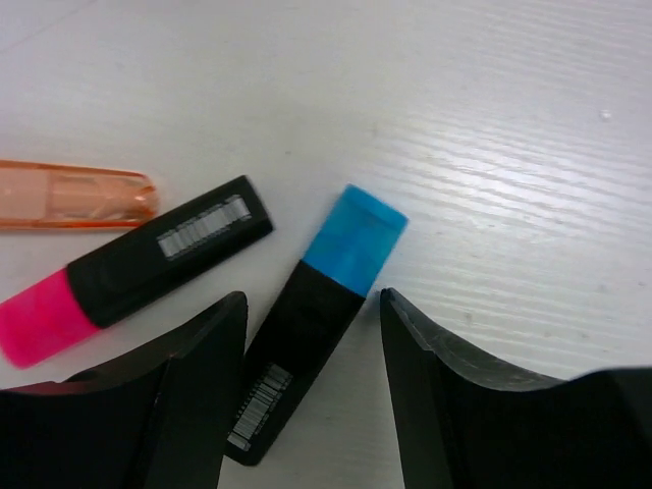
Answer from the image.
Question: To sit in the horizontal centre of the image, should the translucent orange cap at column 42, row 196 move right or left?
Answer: right

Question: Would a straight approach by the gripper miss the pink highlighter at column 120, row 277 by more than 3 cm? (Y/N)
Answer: Y

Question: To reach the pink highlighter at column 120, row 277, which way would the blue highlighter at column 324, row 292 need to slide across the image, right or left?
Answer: left

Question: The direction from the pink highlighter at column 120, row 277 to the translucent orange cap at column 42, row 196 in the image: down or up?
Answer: up

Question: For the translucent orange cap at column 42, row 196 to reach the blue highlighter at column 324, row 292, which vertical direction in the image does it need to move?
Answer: down

